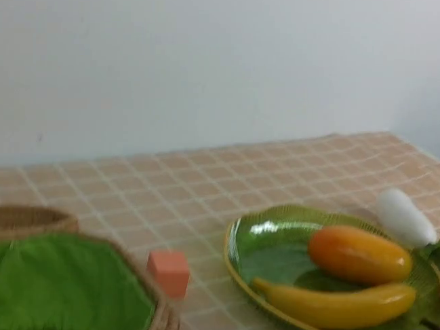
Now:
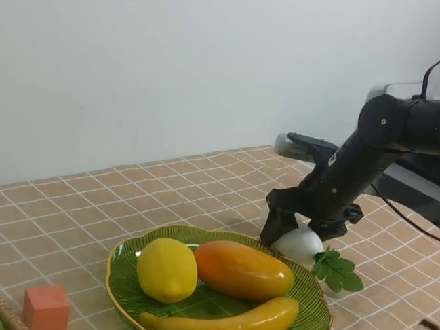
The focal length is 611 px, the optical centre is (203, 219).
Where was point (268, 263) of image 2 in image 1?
[388, 251]
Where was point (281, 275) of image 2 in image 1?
[400, 262]
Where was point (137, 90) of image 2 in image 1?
[260, 67]
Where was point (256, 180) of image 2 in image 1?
[374, 167]
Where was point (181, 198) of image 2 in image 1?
[296, 178]
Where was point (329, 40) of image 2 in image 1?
out of view
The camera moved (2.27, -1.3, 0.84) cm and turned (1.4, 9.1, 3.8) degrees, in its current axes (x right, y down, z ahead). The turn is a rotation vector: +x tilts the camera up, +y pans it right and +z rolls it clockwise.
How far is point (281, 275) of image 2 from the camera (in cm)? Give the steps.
Match in image 1: (400, 262)
Lens distortion: small
Without the rotation = (400, 262) rotated by (-1.4, -9.1, -3.8) degrees = (300, 266)
Parallax in x = 300 − 281 = 19 px
Pixels from centre = 300 − 203 = 97 px
Depth = (focal length × move right − pixels from centre × move ahead) ÷ parallax = (611 × 2.27 − 97 × 0.84) ÷ 19 = (1386.97 − 81.48) ÷ 19 = 1305.49 ÷ 19 = 68.7 cm
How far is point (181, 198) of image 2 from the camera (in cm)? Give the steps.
Match in image 1: (296, 178)
Lens distortion: small
Without the rotation = (296, 178) rotated by (-1.4, -9.1, -3.8) degrees = (196, 191)
Parallax in x = 196 − 181 = 15 px
Pixels from centre = 196 − 203 = -7 px
Depth = (focal length × move right − pixels from centre × move ahead) ÷ parallax = (611 × 2.27 − (-7) × 0.84) ÷ 15 = (1386.97 − (-5.88)) ÷ 15 = 1392.85 ÷ 15 = 92.9 cm
